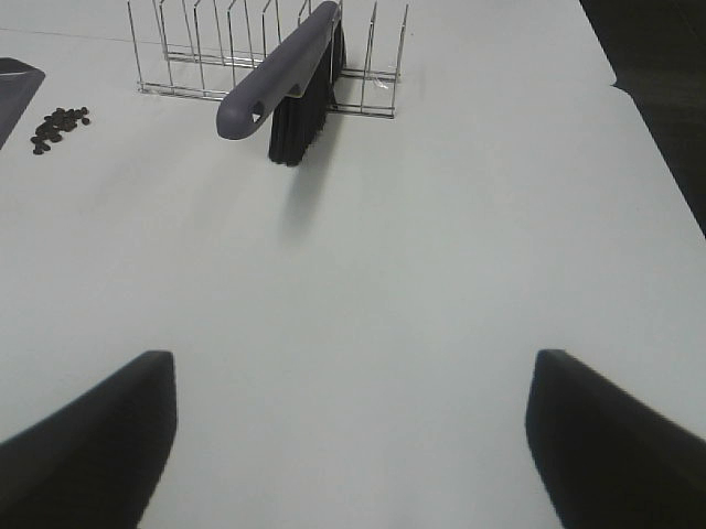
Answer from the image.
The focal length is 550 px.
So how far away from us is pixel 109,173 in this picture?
54.7cm
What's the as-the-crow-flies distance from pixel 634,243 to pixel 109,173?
50.8cm
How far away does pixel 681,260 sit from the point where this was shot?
50.9cm
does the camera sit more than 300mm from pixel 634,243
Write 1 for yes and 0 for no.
1
